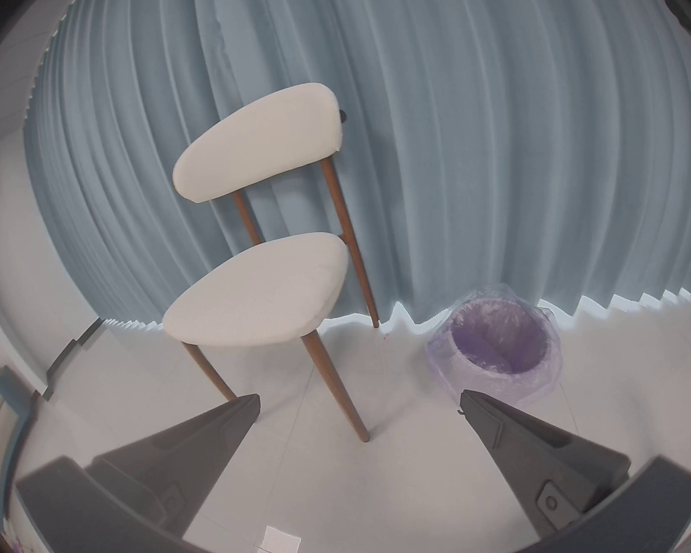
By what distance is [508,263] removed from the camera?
1.913ft

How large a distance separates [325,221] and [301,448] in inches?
26.48

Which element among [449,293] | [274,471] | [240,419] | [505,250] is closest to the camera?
[240,419]

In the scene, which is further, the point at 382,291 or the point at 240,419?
the point at 382,291

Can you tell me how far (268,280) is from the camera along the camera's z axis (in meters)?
0.378

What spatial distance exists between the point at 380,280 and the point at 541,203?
1.734 ft

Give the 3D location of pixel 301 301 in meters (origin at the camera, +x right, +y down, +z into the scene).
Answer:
(-0.061, 0.034, 0.292)

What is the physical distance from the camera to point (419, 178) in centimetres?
49.6

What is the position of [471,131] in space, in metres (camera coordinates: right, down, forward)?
(0.279, -0.333, 0.388)

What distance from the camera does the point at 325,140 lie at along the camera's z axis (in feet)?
1.292

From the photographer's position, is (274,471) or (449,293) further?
(449,293)

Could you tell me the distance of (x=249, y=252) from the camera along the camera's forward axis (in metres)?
0.553

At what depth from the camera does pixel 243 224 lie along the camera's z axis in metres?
0.668

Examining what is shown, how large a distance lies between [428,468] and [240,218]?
88.0cm

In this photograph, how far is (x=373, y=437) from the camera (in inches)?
18.72

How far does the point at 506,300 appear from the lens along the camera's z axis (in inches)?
17.50

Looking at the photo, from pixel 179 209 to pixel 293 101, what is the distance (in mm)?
556

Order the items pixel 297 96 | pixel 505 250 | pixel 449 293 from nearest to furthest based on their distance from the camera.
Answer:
pixel 297 96
pixel 505 250
pixel 449 293

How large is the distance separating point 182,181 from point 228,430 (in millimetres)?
658

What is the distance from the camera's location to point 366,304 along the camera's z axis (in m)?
0.794

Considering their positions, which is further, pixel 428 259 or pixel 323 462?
pixel 428 259

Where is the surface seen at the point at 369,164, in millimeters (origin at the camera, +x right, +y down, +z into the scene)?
(62, -306, 552)

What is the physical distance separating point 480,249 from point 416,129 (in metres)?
0.351
